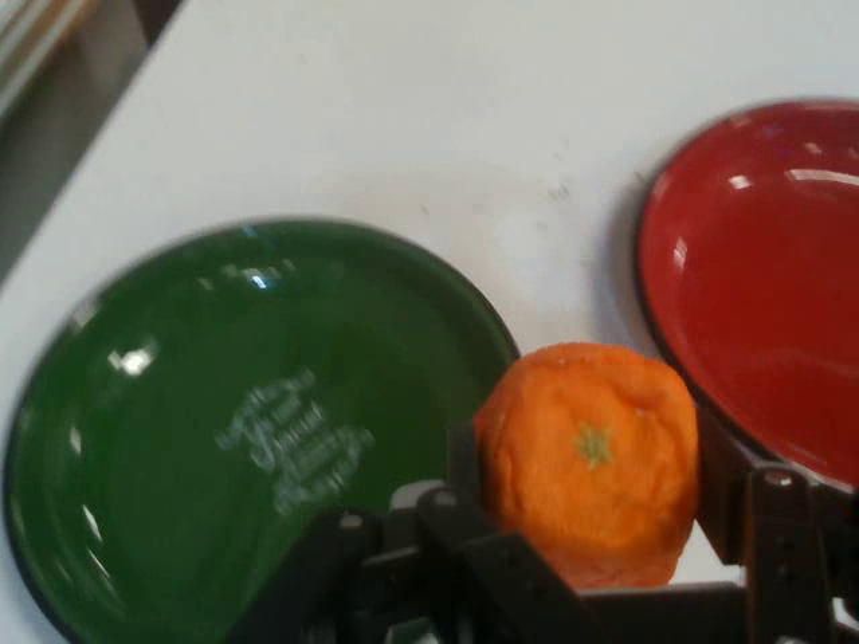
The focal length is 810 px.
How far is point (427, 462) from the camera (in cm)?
37.0
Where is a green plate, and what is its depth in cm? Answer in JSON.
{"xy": [161, 443], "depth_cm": 37.2}
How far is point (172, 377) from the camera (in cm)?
38.8
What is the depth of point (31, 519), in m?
0.332
